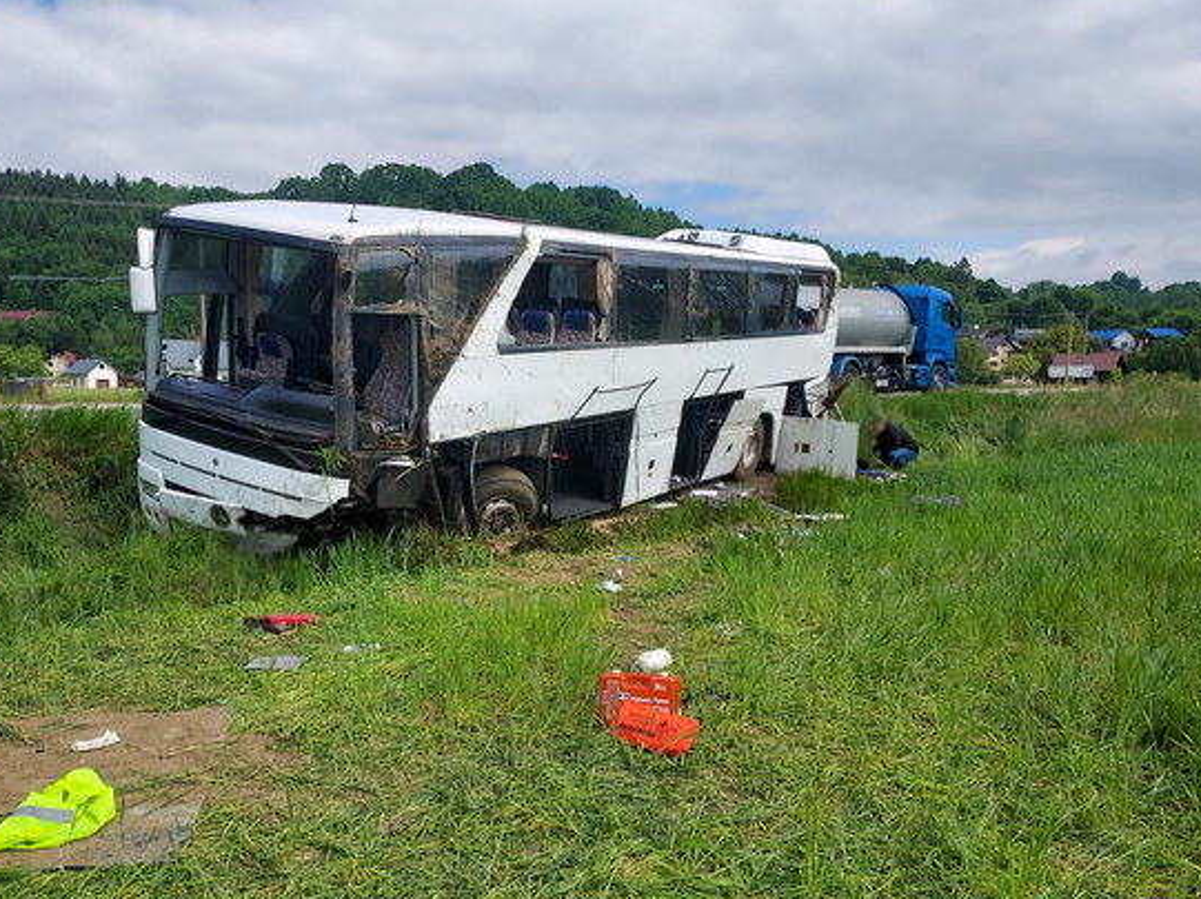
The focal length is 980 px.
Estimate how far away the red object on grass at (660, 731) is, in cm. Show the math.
Edges: (613, 714), (696, 742)
Physical size ~ 35.0 cm
Size in pixels = sqrt((696 - 613)**2 + (742 - 714)**2) = 88 px
Depth = focal length * physical size / size in pixels = 980 * 35.0 / 88 = 389.8 cm
